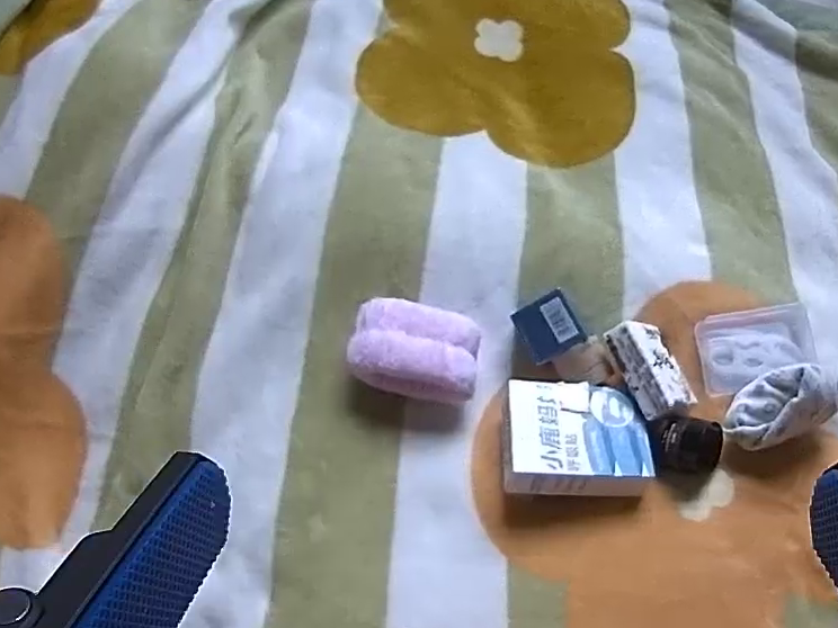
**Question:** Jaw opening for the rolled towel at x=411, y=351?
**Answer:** 0.080 m

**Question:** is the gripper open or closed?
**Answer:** it's open, with its jaws spread wide apart.

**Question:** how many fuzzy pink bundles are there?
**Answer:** there's just one fuzzy pink bundle.

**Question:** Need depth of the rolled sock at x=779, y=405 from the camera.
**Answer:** 0.396 m

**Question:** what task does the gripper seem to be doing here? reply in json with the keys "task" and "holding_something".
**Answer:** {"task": "picking up or sorting small items on a blanket", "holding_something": false}

